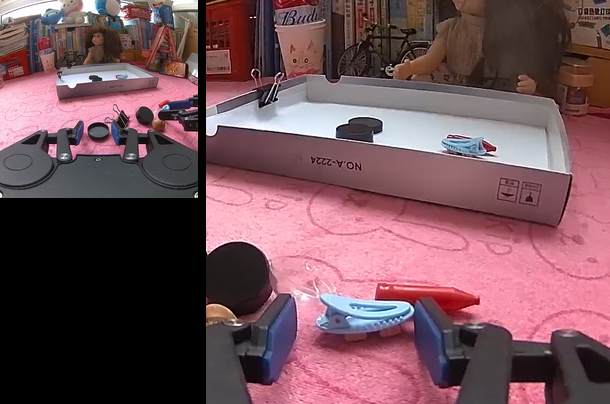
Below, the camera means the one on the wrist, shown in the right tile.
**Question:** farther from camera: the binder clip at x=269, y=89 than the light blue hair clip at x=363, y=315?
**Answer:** Yep.

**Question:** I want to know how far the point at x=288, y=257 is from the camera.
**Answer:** I'd estimate 21.3 cm.

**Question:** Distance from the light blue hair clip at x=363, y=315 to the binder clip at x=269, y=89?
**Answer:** Around 33.7 cm.

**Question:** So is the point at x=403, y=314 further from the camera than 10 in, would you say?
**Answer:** Nope.

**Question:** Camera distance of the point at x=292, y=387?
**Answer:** The point at x=292, y=387 sits about 14.0 cm away.

